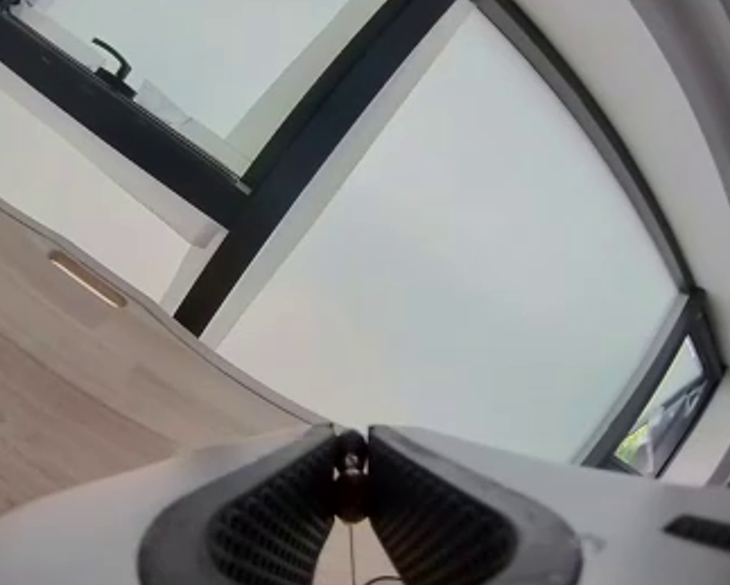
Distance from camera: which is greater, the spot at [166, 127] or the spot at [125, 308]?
The spot at [166, 127].
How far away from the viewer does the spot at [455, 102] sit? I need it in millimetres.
~818 millimetres.
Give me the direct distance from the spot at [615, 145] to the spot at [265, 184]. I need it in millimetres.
~1103 millimetres.
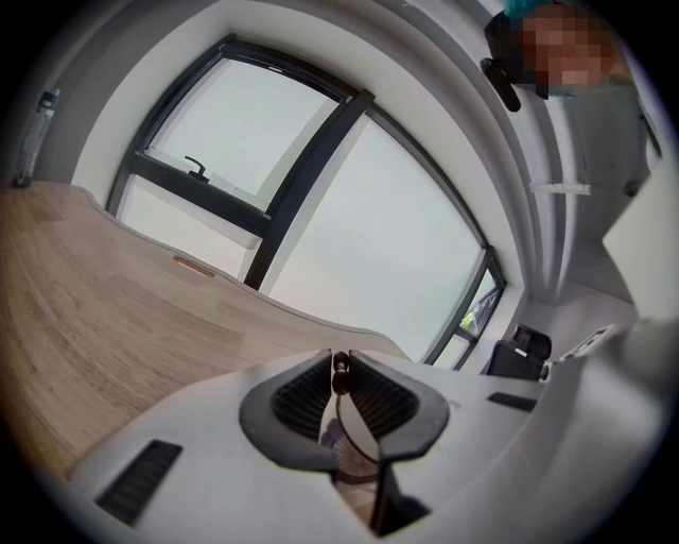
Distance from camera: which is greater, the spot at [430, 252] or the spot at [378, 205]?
The spot at [430, 252].
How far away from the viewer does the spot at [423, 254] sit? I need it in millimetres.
~1046 millimetres.
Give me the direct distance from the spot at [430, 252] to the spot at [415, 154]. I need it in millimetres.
~673 millimetres.
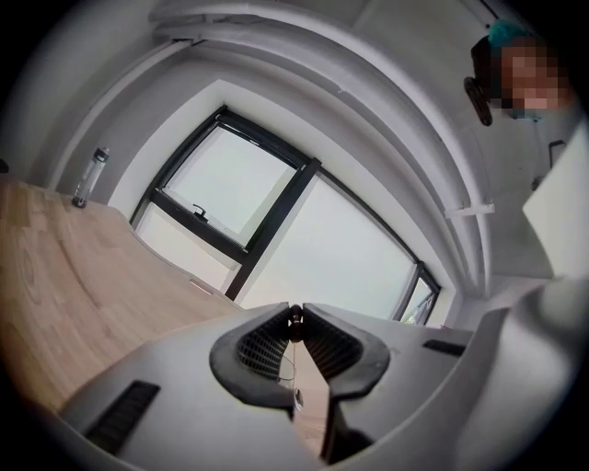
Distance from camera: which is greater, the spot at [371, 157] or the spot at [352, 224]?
The spot at [352, 224].
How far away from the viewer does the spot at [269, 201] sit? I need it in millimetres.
~1007 millimetres.
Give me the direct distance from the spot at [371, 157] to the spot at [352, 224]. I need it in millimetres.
~571 millimetres.
